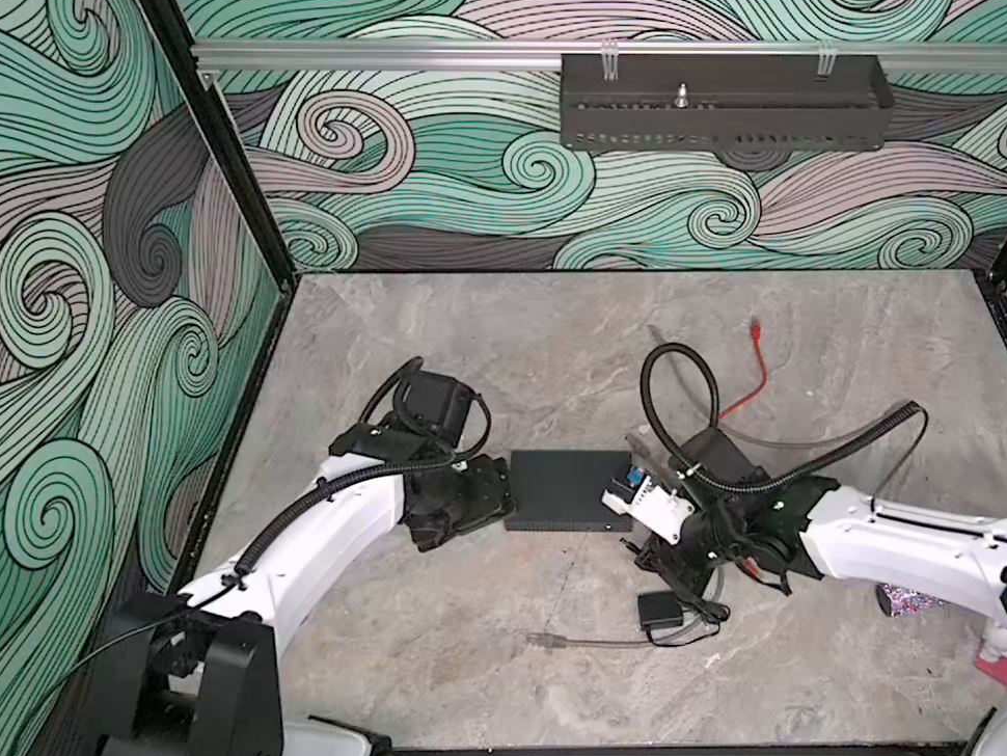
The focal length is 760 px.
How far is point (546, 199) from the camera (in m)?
1.189
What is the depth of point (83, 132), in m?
0.809
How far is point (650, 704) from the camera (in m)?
0.819
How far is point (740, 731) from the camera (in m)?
0.804
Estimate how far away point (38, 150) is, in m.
0.749
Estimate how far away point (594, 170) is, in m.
1.153
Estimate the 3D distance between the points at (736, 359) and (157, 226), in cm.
79.8
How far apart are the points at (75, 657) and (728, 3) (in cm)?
104.9
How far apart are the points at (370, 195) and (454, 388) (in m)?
0.563
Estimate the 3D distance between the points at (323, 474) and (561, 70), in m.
0.588
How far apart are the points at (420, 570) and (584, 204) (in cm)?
60.0
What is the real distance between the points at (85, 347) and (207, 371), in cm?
24.0
